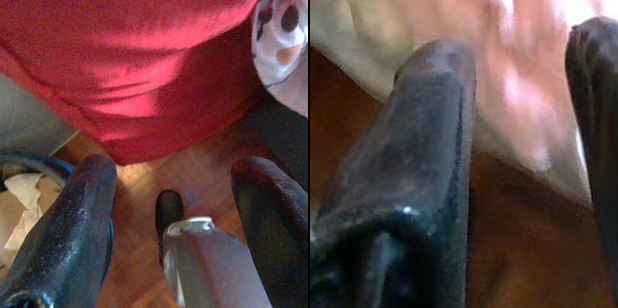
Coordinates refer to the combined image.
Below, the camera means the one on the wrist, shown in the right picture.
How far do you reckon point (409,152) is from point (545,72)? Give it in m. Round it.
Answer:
0.18
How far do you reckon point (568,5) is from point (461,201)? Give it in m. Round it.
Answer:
0.17
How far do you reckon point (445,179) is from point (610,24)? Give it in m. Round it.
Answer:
0.05
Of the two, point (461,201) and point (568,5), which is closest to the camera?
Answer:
point (461,201)
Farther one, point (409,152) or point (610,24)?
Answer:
point (610,24)
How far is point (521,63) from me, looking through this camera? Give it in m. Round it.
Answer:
0.23
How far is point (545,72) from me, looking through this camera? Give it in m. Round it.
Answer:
0.23
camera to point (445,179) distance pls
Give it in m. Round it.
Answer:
0.06
